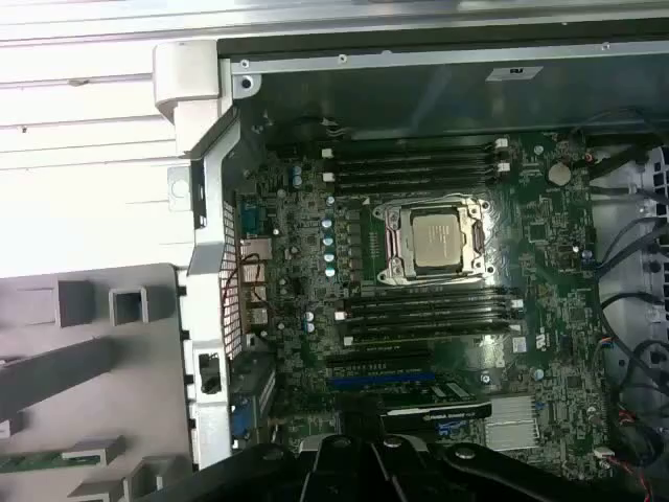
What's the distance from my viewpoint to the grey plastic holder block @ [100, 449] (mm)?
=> 337 mm
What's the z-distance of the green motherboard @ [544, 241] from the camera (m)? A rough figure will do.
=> 0.36 m
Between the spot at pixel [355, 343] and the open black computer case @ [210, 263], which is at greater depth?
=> The spot at pixel [355, 343]
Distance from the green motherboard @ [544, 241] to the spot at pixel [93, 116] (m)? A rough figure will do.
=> 0.42 m
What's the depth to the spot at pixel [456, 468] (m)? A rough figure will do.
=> 0.10 m
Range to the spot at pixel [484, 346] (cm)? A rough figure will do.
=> 36 cm
